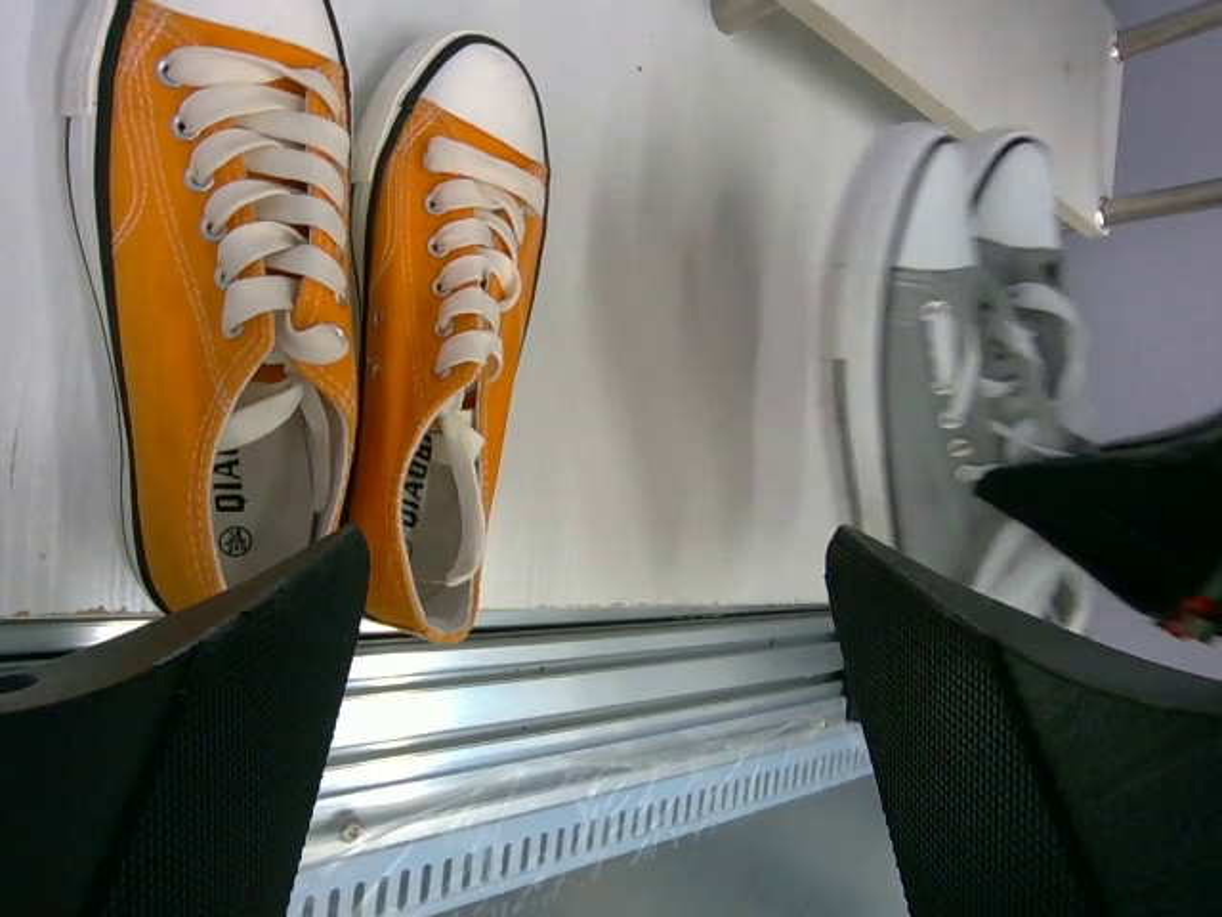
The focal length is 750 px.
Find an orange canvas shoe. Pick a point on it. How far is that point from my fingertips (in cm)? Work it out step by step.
Where the fingertips would meet: pixel (596, 554), depth ≈ 14.9 cm
Orange canvas shoe: pixel (205, 104), depth ≈ 23.4 cm
Forward = object depth − fingertip depth = 23.4 − 14.9 = 8.5 cm
Right of the fingertips ≈ -12.6 cm
Down from the fingertips ≈ -13.1 cm
Straight-line distance = √(forward² + right² + down²) = √(8.5² + (-12.6)² + (-13.1)²) = 20.1 cm
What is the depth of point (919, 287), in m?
0.28
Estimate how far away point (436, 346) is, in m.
0.27
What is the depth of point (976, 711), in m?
0.09
